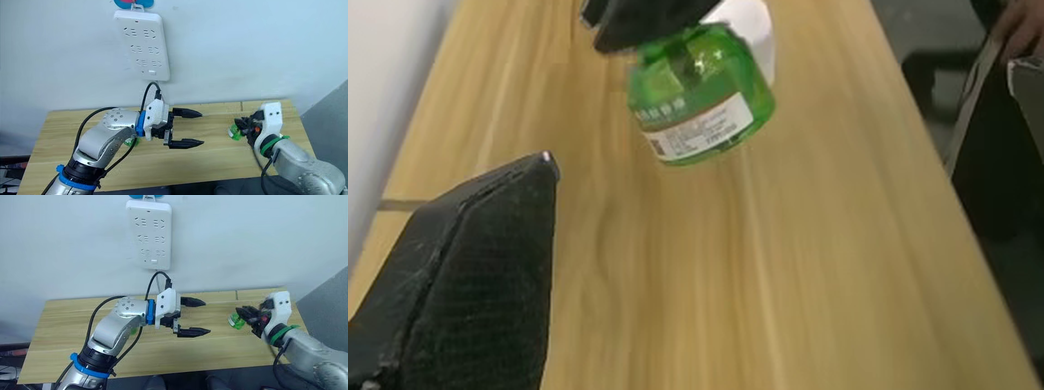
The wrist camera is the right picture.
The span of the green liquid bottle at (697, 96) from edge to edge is four centimetres.
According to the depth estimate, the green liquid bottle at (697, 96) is twenty-two centimetres from the camera.
